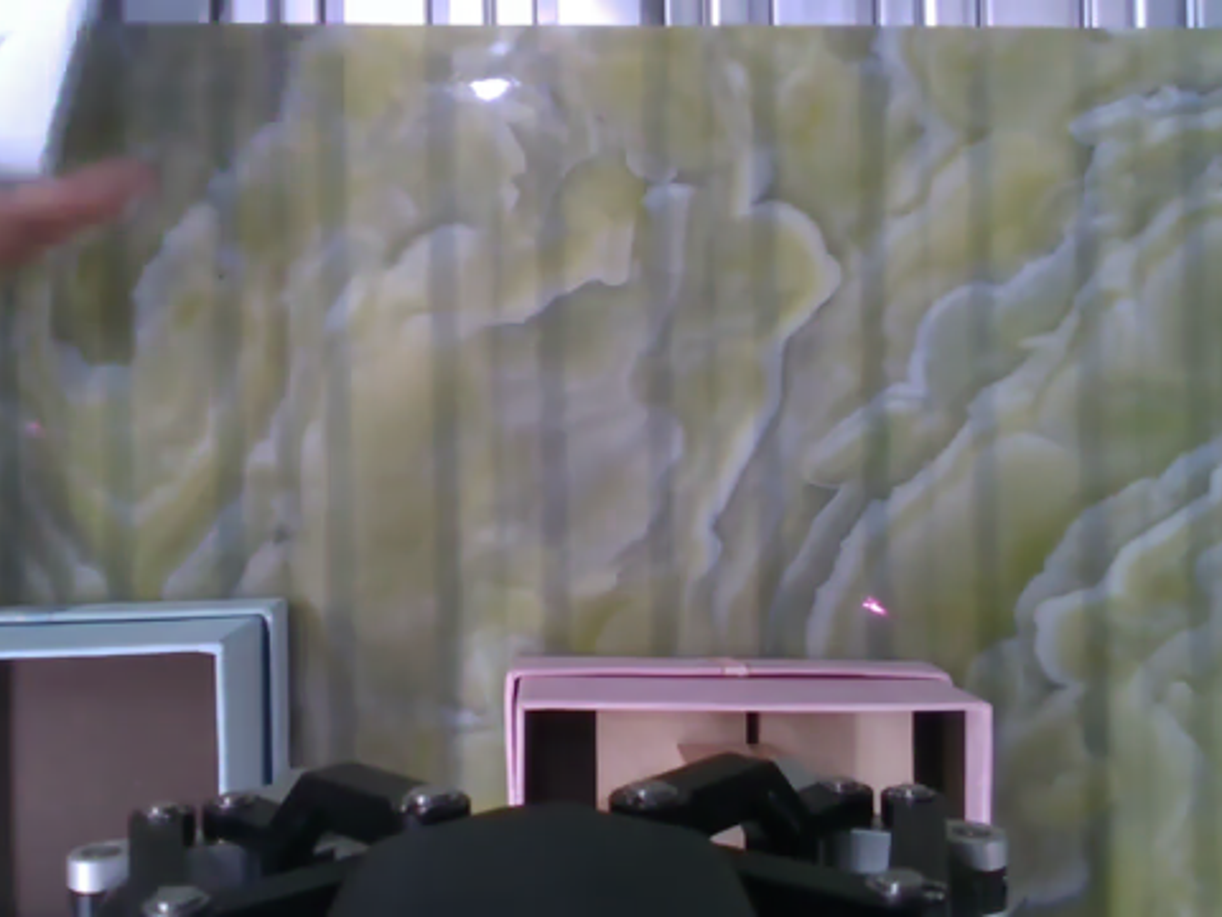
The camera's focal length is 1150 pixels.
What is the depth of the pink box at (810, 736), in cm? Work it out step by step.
True span ~ 14.8 cm
Edges: (508, 725), (991, 744)
Span in the image = sqrt((991 - 508)**2 + (744 - 725)**2) = 483 px
Depth = focal length * true span / span in the image = 1150 * 14.8 / 483 = 35.2 cm
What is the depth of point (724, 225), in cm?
42.5
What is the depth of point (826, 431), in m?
0.426
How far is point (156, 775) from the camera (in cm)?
41.8
